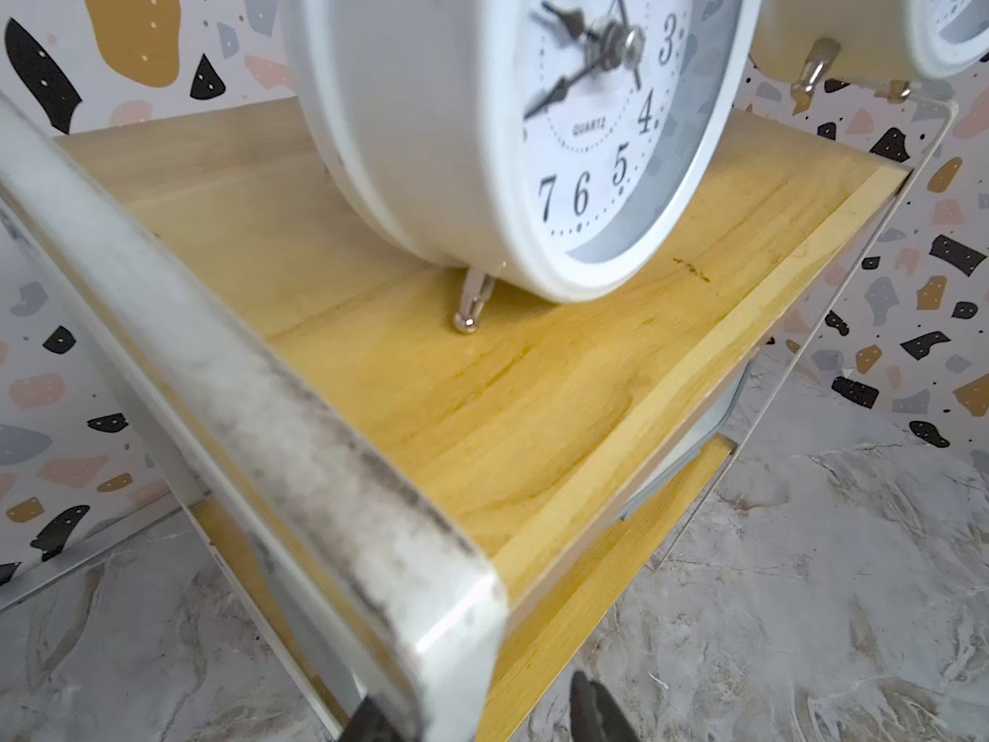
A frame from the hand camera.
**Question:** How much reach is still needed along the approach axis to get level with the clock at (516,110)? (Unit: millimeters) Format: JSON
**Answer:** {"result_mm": 16}

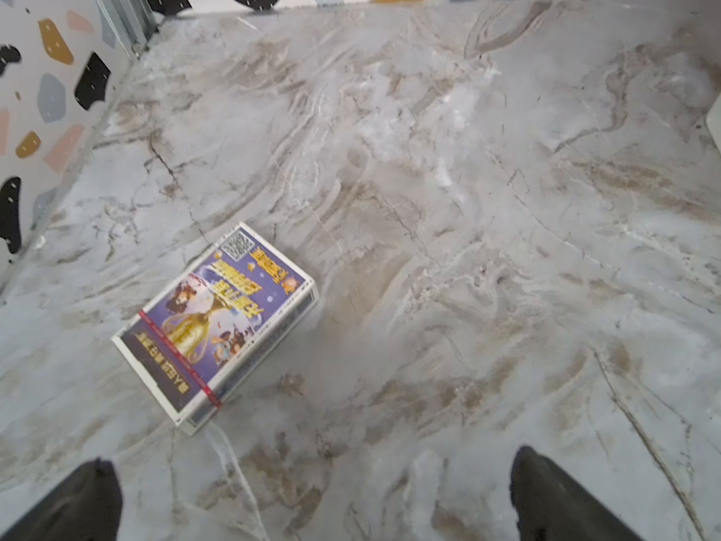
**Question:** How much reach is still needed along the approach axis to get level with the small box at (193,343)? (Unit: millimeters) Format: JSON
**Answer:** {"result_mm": 103}

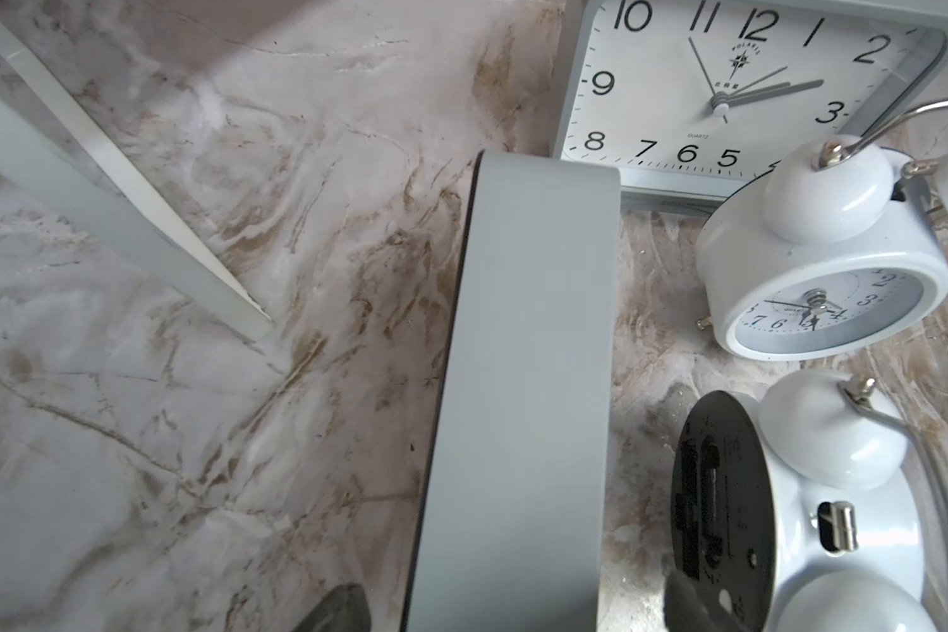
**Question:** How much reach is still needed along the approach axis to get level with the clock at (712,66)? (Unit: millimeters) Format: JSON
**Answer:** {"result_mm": 141}

